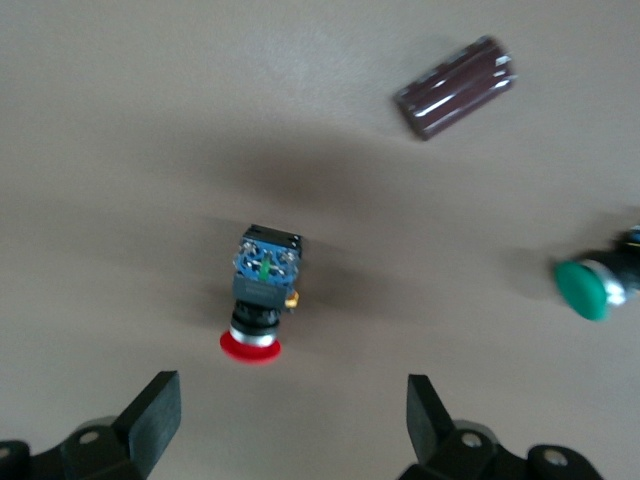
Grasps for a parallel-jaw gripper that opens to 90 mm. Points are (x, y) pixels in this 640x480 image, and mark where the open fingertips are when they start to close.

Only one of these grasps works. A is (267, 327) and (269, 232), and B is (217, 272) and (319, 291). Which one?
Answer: B

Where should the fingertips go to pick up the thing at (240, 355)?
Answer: [[221, 281], [313, 301]]

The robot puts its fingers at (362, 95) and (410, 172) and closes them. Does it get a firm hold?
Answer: No

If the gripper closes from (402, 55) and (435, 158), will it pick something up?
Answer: Yes

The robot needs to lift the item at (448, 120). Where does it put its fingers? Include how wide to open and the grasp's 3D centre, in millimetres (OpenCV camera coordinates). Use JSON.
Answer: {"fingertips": [[425, 46], [472, 131]], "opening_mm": 51, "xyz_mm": [68, -81, 205]}

